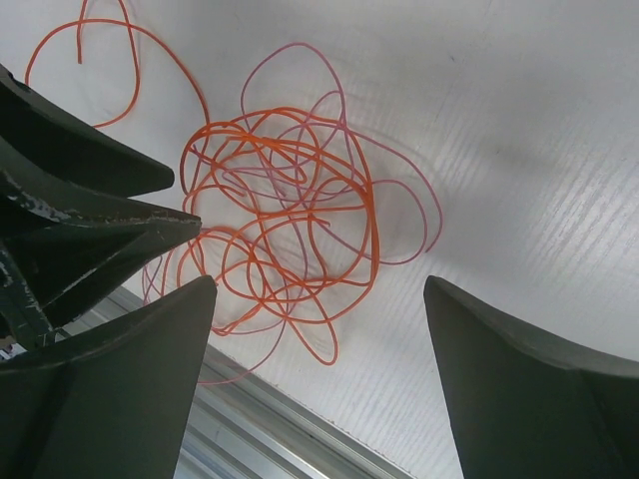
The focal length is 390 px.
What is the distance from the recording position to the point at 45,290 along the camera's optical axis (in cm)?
14.5

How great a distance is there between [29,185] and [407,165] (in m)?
0.16

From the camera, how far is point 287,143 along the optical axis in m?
0.23

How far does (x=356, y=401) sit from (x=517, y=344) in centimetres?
17.9

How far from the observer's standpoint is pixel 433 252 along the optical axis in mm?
206

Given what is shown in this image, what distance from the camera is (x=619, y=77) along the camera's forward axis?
0.527ft

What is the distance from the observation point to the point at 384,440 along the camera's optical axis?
9.53 inches

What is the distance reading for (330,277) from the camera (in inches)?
9.19

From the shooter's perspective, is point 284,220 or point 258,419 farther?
point 258,419

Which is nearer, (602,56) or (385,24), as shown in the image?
(602,56)

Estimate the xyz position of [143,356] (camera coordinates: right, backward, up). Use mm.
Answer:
(-42, -92, -27)

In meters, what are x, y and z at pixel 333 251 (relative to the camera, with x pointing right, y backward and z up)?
(0.008, -0.229, -0.004)

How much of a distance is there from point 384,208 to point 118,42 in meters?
0.21

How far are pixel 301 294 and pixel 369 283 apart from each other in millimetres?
46

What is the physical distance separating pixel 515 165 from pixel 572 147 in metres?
0.02

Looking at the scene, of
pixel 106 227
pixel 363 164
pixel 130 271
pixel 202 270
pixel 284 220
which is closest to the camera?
pixel 106 227

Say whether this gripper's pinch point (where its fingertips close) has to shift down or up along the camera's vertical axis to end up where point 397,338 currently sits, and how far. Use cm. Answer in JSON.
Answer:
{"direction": "down", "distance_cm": 3.7}

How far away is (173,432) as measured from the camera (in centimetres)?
11.1

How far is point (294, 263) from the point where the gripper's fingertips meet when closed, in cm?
9.3

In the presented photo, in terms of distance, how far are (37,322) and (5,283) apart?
0.03 m

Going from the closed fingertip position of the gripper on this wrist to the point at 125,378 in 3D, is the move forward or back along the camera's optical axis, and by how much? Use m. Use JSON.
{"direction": "back", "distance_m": 0.066}

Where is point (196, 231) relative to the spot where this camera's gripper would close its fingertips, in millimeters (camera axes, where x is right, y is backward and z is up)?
(-62, -49, 24)

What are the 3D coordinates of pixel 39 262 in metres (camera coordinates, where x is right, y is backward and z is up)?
(-0.104, -0.142, -0.007)

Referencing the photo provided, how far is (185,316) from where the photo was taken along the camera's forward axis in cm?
11.9

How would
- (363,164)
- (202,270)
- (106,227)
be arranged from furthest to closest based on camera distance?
(202,270) → (363,164) → (106,227)

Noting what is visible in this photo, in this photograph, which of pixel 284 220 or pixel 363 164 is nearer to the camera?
pixel 363 164

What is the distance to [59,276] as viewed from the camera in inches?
5.84
